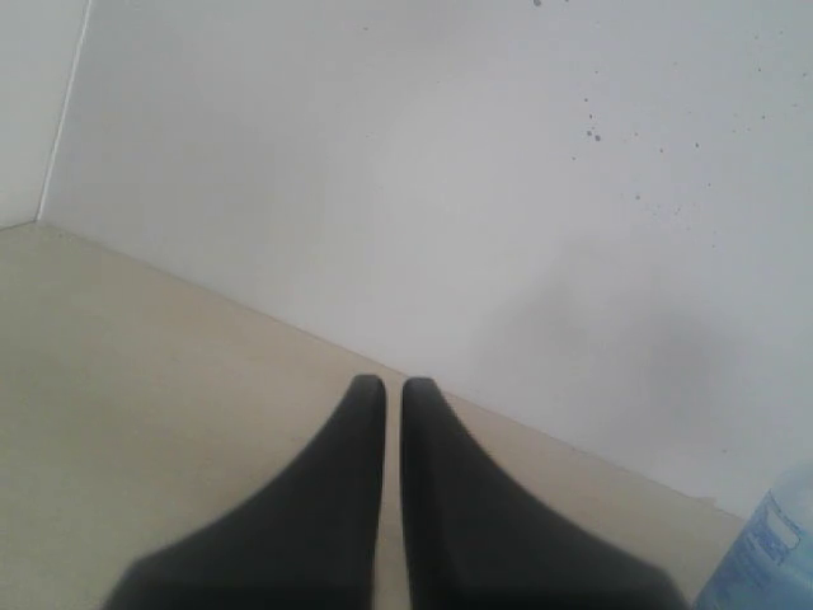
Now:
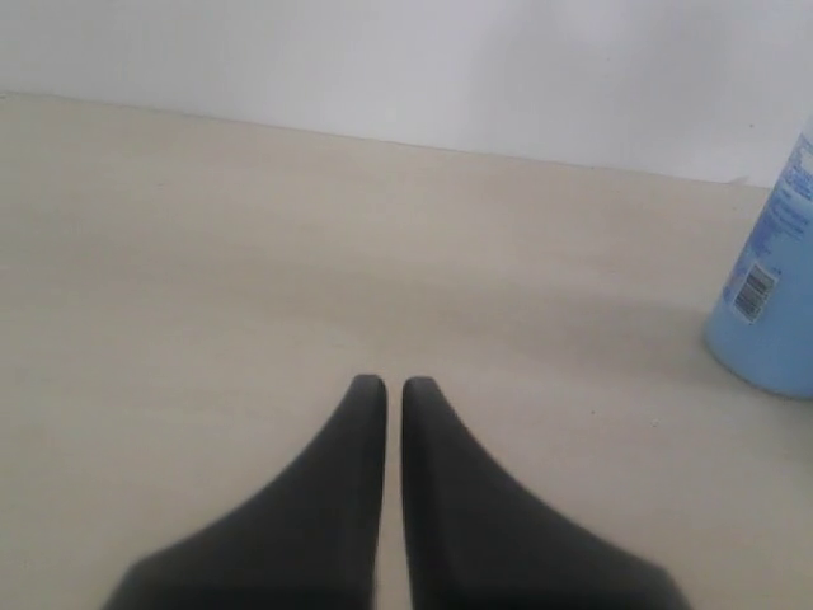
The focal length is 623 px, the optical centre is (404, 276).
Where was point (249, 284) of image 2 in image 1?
[233, 484]
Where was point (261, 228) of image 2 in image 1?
[258, 426]
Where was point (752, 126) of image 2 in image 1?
[726, 452]
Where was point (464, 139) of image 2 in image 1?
[463, 387]
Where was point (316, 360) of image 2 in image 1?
hidden
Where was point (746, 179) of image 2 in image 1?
[715, 500]
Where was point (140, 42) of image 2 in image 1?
[206, 230]
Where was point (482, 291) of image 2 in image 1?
hidden
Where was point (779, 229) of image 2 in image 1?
[742, 578]
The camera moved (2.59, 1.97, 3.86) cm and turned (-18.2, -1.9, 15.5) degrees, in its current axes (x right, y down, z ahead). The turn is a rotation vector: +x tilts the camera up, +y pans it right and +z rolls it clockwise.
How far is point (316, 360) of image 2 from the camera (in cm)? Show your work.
Same point in image 1: hidden, so can't triangulate
Depth by eye ~ 36.2 cm
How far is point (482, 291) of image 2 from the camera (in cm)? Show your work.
Same point in image 1: hidden, so can't triangulate
Depth by eye ~ 43.2 cm
